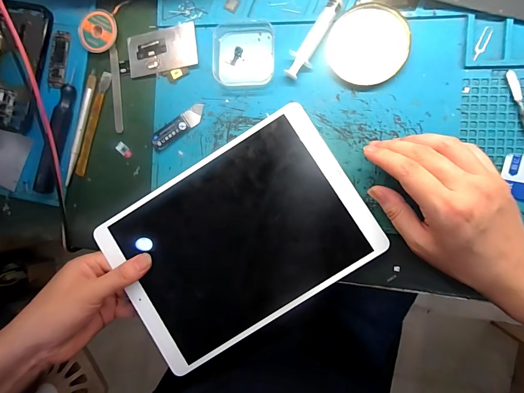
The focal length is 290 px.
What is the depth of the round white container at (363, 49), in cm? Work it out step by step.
Opposite edges: (325, 44), (410, 44)
Real size across the view ≈ 8.3 cm
Size in the image = 410 − 325 = 85 px
Distance = focal length × real size ÷ size in the image = 290 × 8.3 ÷ 85 = 28.3 cm
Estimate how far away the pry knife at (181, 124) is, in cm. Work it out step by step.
Opposite edges: (152, 144), (203, 107)
Real size across the view ≈ 6.9 cm
Size in the image = √((203 − 152)² + (144 − 107)²) = 63 px
Distance = focal length × real size ÷ size in the image = 290 × 6.9 ÷ 63 = 31.8 cm
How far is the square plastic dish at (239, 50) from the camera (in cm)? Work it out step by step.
Opposite edges: (243, 22), (243, 86)
Real size across the view ≈ 6.6 cm
Size in the image = 86 − 22 = 64 px
Distance = focal length × real size ÷ size in the image = 290 × 6.6 ÷ 64 = 29.9 cm
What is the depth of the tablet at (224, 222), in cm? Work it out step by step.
Opposite edges: (132, 306), (346, 174)
Real size across the view ≈ 25.3 cm
Size in the image = √((346 − 132)² + (306 − 174)²) = 251 px
Distance = focal length × real size ÷ size in the image = 290 × 25.3 ÷ 251 = 29.2 cm
